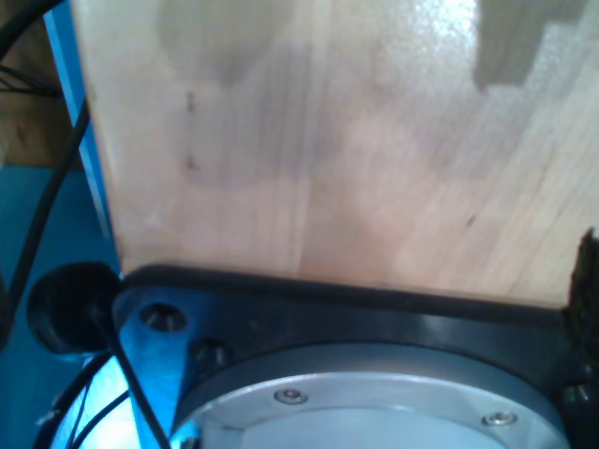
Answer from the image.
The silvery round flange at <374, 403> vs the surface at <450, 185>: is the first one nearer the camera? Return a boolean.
False
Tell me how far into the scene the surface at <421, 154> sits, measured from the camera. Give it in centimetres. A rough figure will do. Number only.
11
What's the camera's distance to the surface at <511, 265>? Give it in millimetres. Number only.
128
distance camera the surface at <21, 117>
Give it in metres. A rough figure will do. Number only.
1.19
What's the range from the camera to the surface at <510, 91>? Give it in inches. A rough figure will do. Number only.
4
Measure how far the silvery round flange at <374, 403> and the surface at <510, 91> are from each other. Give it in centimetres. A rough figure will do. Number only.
8
